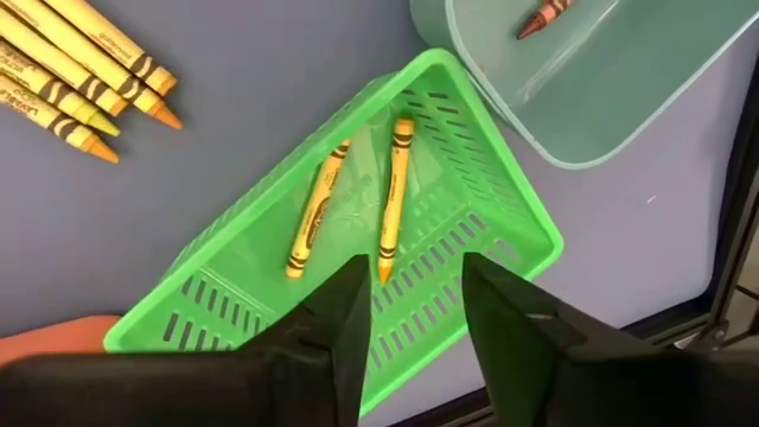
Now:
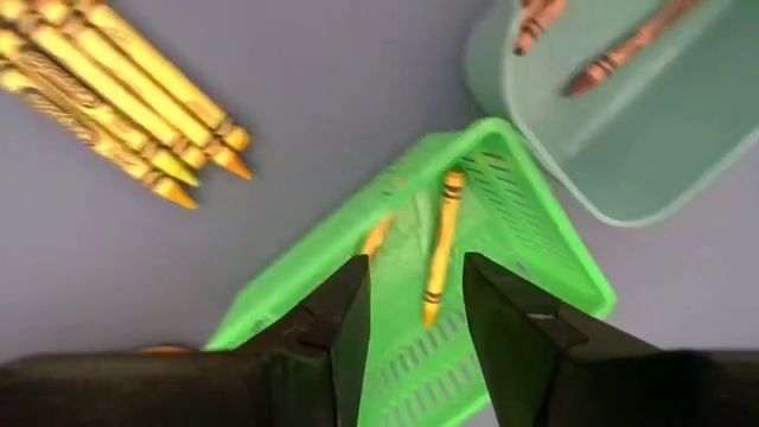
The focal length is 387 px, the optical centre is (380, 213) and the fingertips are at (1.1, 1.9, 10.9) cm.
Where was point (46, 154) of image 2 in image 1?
out of view
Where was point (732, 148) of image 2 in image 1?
[682, 84]
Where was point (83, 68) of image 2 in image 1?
out of view
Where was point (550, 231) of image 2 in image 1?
[501, 177]
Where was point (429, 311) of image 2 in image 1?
[384, 267]
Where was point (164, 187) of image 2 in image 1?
[79, 138]
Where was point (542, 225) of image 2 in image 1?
[492, 171]
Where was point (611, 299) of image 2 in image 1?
[559, 245]
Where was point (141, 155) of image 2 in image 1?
[44, 99]
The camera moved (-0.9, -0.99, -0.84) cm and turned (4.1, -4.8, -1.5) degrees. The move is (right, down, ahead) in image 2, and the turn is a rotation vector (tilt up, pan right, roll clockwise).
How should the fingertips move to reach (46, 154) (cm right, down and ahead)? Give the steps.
Match in image 1: out of view, so can't triangulate
Depth ~ 15.5 cm
Right of the camera ~ -13.6 cm
Down from the camera ~ -2.4 cm
From the fingertips = (right, down, depth) - fingertips = (-13.6, -2.4, 15.5) - (1.1, 1.9, 10.9) = (-14.7, -4.3, 4.6) cm
Between the fingers? no
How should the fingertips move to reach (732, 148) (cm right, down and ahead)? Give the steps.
Match in image 1: (682, 84)
Lens distortion: small
Corrected for the turn = (682, 84) rotated by (-4.1, 4.8, 1.5) degrees = (734, 115)
Shift in y = 115 - 148 = -33 px
Pixels from centre = 115 - 213 = -98 px
Depth = (focal length * move down - pixels from centre * move ahead) / shift = (387 * (-0.99) - (-98) * (-0.84)) / (-33) = (-383.13 - 82.32) / (-33) = -465.45 / (-33) = 14.1 cm
Right of the camera ~ 13.0 cm
Down from the camera ~ -2.4 cm
From the fingertips = (right, down, depth) - fingertips = (13.0, -2.4, 14.1) - (1.1, 1.9, 10.9) = (11.9, -4.3, 3.2) cm
Between the fingers? no
